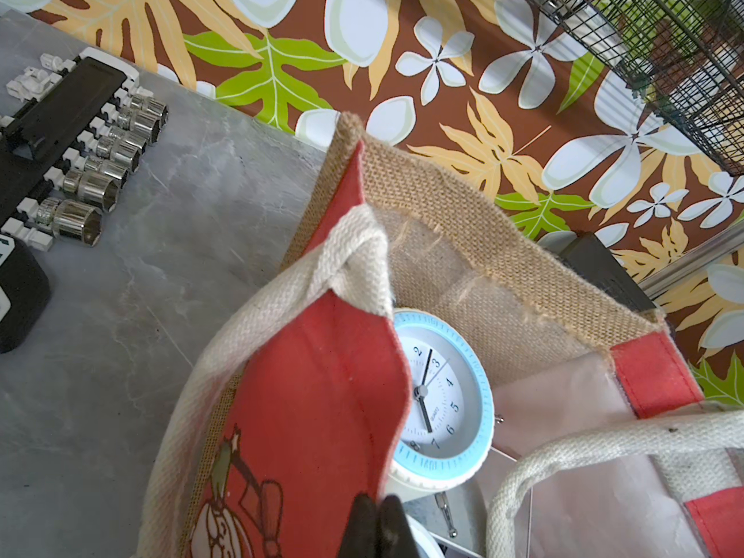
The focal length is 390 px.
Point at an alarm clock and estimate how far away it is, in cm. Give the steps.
Location: (447, 434)
Edge pixels: (439, 492), (445, 323)
Span in the image = √((445 - 439)² + (492 - 323)²) = 169 px
Real span ≈ 7.6 cm
Distance = focal length · real span / span in the image = 390 · 7.6 / 169 = 17.5 cm
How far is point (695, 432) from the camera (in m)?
0.177
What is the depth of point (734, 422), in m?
0.174
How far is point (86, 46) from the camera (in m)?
0.418
